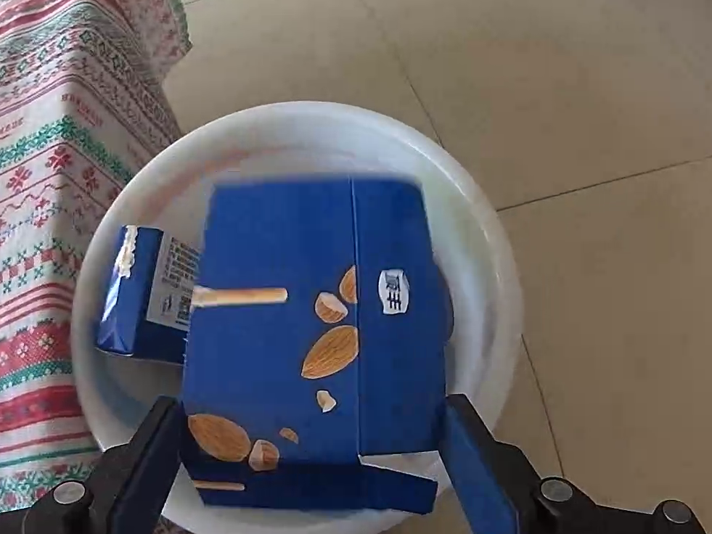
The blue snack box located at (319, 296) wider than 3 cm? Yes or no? Yes.
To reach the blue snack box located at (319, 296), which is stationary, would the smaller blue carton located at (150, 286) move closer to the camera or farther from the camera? Closer.
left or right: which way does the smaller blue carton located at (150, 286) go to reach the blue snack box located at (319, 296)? Right.
